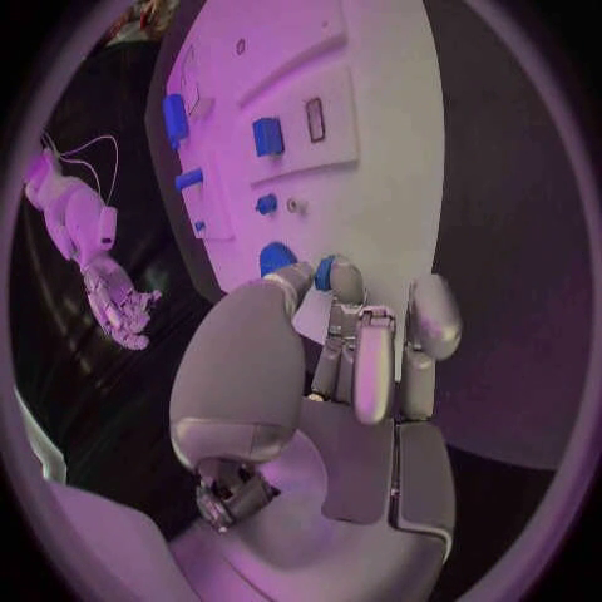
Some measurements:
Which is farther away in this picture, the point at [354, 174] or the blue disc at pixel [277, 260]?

blue disc at pixel [277, 260]

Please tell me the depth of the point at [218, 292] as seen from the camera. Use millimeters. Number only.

423

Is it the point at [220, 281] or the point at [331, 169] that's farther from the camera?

point at [220, 281]

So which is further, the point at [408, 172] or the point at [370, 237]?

point at [370, 237]

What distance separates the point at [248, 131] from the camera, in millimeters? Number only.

123

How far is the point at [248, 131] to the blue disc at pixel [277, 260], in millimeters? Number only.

108

